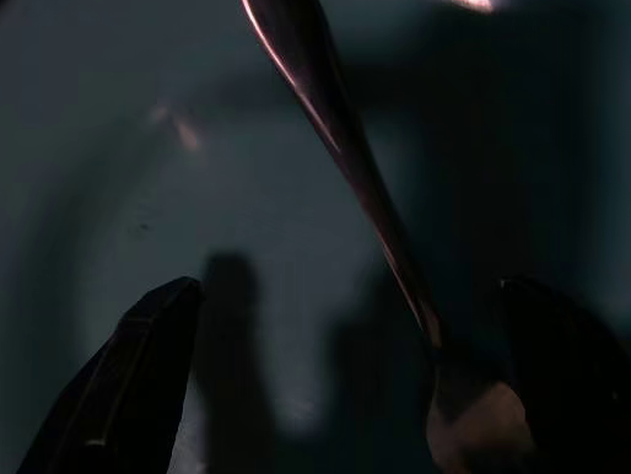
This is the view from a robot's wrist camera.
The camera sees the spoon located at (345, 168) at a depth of 11 centimeters.
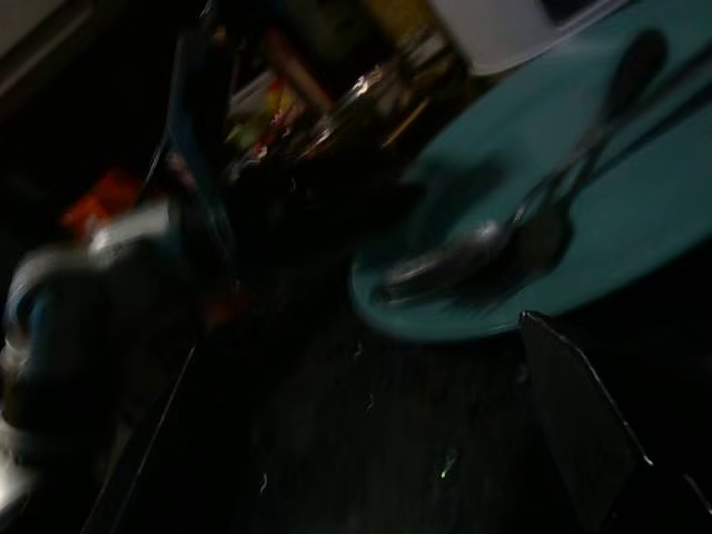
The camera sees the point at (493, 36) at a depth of 33 centimeters.
